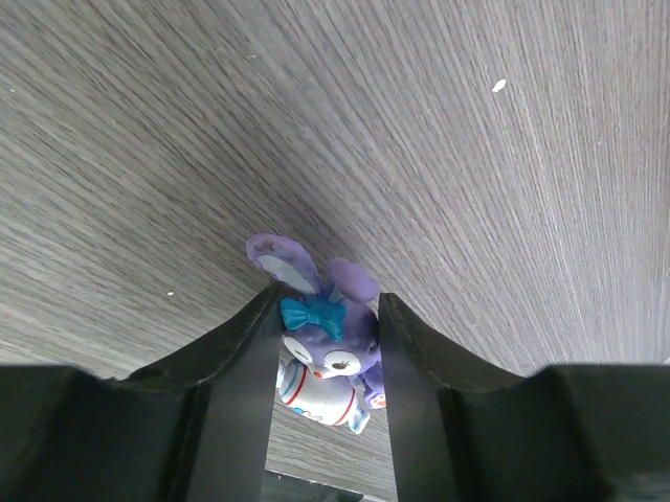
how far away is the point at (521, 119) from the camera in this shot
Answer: 16.1 cm
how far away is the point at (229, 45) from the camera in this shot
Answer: 10.0 cm
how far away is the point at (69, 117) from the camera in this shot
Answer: 9.3 cm
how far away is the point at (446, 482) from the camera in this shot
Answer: 6.3 cm
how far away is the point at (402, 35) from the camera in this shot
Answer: 11.9 cm
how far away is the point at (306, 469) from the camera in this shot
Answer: 23.1 cm
